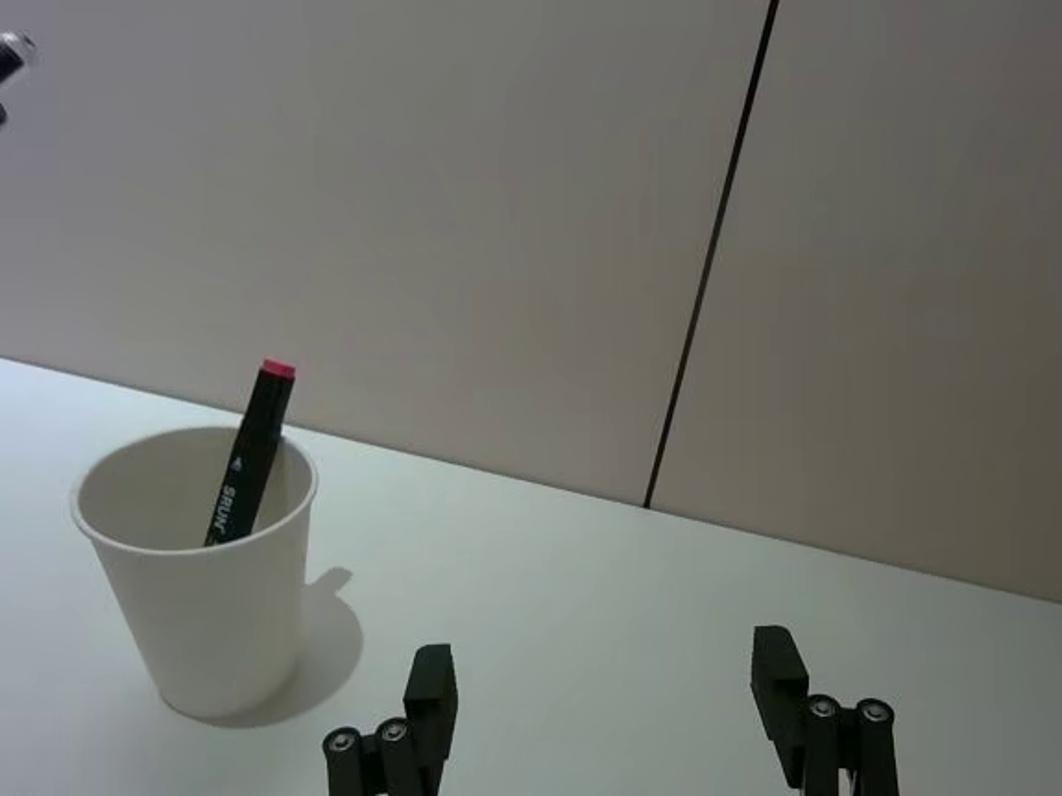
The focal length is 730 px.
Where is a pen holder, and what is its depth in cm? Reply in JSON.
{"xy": [200, 575], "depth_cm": 27.6}
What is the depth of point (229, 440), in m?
0.33
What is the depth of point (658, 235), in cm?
42.3
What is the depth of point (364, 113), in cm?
41.2
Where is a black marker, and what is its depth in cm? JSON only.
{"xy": [244, 460], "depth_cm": 31.4}
